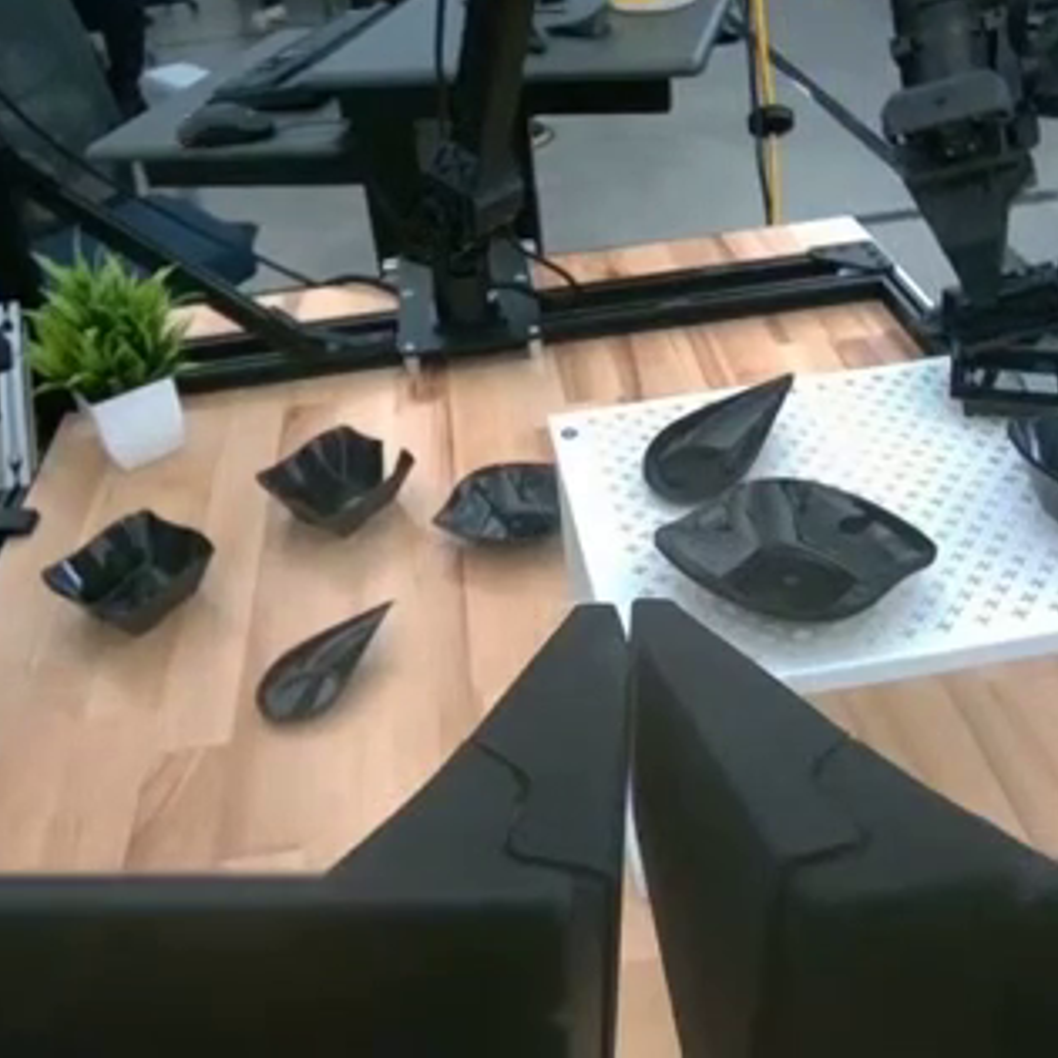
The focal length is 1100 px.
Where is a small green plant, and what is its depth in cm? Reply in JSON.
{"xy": [105, 350], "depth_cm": 78.8}
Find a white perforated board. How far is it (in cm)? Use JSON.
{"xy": [1016, 599], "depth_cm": 44.6}
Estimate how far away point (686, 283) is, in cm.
99.0
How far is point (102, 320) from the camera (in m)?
0.785
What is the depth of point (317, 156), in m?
1.271
